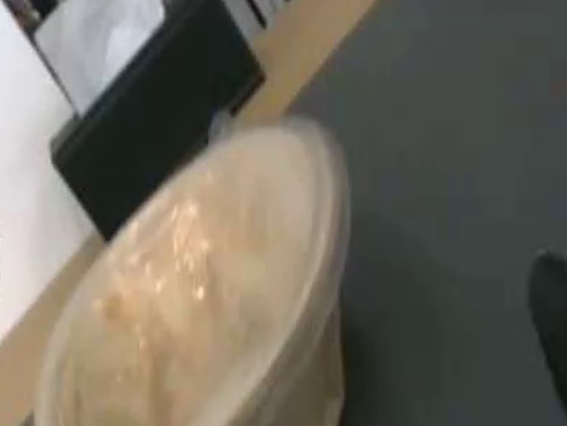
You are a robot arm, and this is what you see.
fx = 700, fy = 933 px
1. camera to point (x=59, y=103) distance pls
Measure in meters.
Estimated at 0.762 m.
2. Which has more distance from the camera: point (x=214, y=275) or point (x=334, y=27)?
The farther one is point (x=334, y=27).
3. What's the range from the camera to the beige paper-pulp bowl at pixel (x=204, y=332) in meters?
Roughly 0.335 m from the viewpoint.
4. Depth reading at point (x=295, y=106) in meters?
That's 0.560 m.
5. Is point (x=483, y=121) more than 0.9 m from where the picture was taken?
nope
